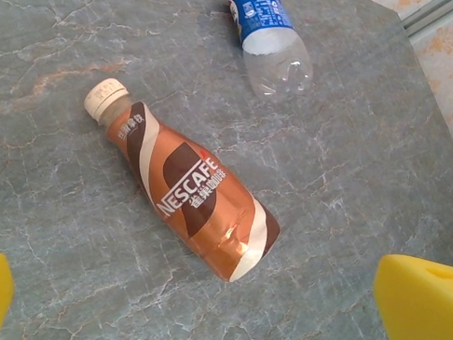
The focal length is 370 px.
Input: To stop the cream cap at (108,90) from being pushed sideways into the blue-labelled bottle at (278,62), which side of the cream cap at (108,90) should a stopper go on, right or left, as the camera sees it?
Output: right
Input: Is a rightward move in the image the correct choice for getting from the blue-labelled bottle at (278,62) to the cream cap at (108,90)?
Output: no
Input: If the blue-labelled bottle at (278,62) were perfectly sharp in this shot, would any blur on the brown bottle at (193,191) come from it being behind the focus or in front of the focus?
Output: in front of the focus
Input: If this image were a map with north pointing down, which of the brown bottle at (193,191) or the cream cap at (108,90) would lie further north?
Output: the brown bottle
